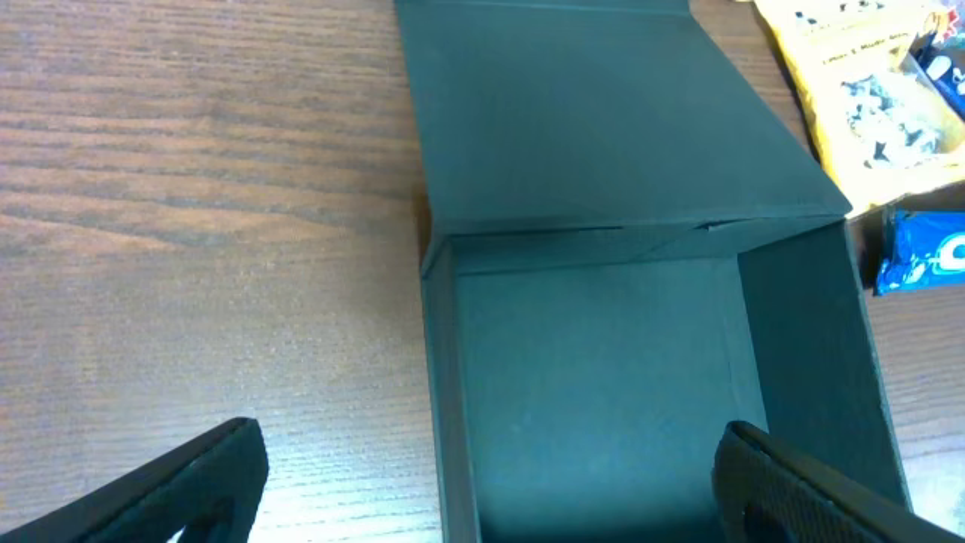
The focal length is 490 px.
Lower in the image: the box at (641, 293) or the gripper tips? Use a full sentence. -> The gripper tips are lower in the image.
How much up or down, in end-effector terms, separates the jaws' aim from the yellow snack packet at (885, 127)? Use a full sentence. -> In the gripper frame, the vertical correction needed to align with the yellow snack packet at (885, 127) is 1.9 centimetres up.
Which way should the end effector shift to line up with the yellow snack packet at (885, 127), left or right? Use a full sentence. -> Relative to the end effector, the yellow snack packet at (885, 127) falls on the right.
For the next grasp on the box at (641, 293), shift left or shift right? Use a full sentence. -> The box at (641, 293) lies to the gripper's right.
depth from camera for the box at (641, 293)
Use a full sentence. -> Relative to the camera, the box at (641, 293) sits at a depth of 29.0 centimetres.
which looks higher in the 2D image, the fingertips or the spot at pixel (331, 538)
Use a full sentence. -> The fingertips are higher in the 2D image.
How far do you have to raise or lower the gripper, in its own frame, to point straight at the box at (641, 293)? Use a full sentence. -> The up/down move of the end effector in its own frame that lines it up with the box at (641, 293) is 6.7 centimetres down.
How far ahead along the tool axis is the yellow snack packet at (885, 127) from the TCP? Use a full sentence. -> The remaining forward travel before the fingers are even with the yellow snack packet at (885, 127) is 25.1 centimetres.
